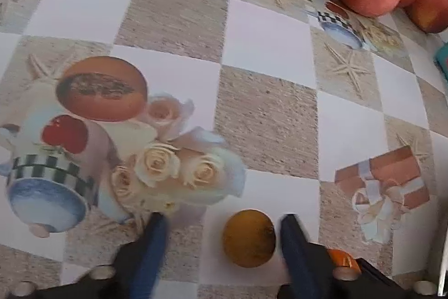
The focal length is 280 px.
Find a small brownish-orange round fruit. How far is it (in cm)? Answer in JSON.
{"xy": [249, 245], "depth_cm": 11.5}
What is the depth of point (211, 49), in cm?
16.7
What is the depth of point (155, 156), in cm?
13.8
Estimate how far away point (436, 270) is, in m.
0.148
